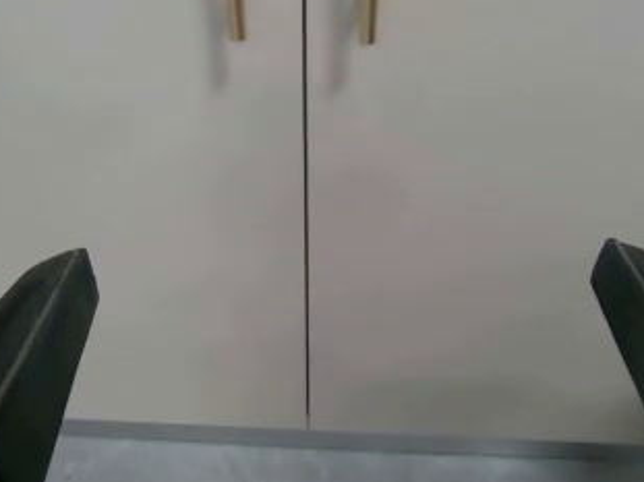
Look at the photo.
range pixel [164, 241] to pixel [549, 83] (centimeters)	34
depth at pixel [328, 73] (centimeters)	50
sensor-to-pixel [44, 36] distance (centimeters)	49
camera range to pixel [508, 437] (centimeters)	79
pixel [630, 472]/pixel [390, 358] farther from lens	pixel [630, 472]
pixel [549, 83] depth from viewpoint (centimeters)	50
pixel [164, 241] camera range (centimeters)	61
